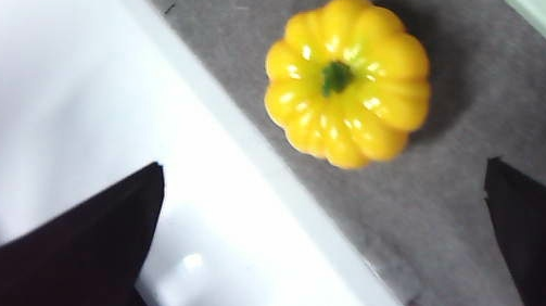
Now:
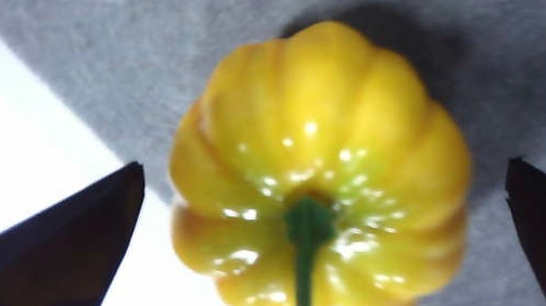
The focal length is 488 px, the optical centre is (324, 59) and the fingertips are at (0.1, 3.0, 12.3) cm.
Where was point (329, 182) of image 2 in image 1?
[342, 55]
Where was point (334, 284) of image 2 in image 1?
[346, 105]
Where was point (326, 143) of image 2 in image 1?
[341, 39]
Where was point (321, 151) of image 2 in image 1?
[338, 42]
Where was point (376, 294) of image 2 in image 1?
[368, 111]
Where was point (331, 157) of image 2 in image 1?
[343, 44]
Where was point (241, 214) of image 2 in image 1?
[299, 73]
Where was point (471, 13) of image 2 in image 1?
out of view
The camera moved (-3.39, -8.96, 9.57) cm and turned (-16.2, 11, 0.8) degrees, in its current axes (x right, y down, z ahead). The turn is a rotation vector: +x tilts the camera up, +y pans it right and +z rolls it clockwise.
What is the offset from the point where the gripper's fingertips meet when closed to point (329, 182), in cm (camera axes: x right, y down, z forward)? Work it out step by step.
In image 1: (342, 55)
Lens distortion: small
Corrected for the turn = (342, 55) rotated by (16.2, -11, -0.8) degrees = (245, -88)
Shift in y = -88 - 182 = -270 px
Pixels from centre = -88 - 59 = -147 px
Depth = (focal length * move down - pixels from centre * move ahead) / shift = (488 * (-8.96) - (-147) * 9.57) / (-270) = (-4372.48 - (-1406.79)) / (-270) = -2965.69 / (-270) = 11.0 cm
Right of the camera = (x - centre x) * depth / focal length = (329 - 324) * 11.0 / 488 = 0.1 cm
Down from the camera = (y - centre y) * depth / focal length = (182 - 59) * 11.0 / 488 = 2.8 cm
From the fingertips = (right, down, depth) - fingertips = (0.1, 2.8, 11.0) - (0.1, 3.0, 12.3) = (0.0, -0.2, -1.3) cm
Is that point where the fingertips would close? yes
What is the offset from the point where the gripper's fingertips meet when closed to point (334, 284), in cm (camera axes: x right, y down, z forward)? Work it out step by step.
In image 1: (346, 105)
Lens distortion: small
Corrected for the turn = (346, 105) rotated by (16.2, -11, -0.8) degrees = (250, -35)
Shift in y = -35 - 284 = -319 px
Pixels from centre = -35 - 59 = -94 px
Depth = (focal length * move down - pixels from centre * move ahead) / shift = (488 * (-8.96) - (-94) * 9.57) / (-319) = (-4372.48 - (-899.58)) / (-319) = -3472.9 / (-319) = 10.9 cm
Right of the camera = (x - centre x) * depth / focal length = (334 - 324) * 10.9 / 488 = 0.2 cm
Down from the camera = (y - centre y) * depth / focal length = (284 - 59) * 10.9 / 488 = 5.0 cm
From the fingertips = (right, down, depth) - fingertips = (0.2, 5.0, 10.9) - (0.1, 3.0, 12.3) = (0.1, 2.0, -1.4) cm
Is that point where the fingertips would close? maybe
